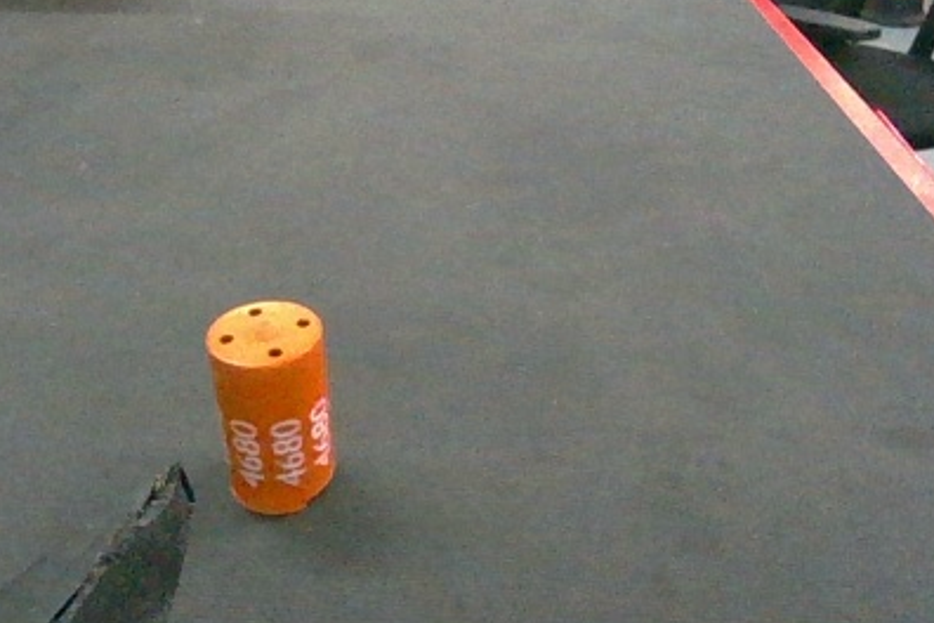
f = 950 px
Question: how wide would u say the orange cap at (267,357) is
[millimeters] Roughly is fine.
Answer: That'd be about 41 mm.

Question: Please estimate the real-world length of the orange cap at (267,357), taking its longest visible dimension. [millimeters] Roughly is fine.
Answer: It measures roughly 88 mm.

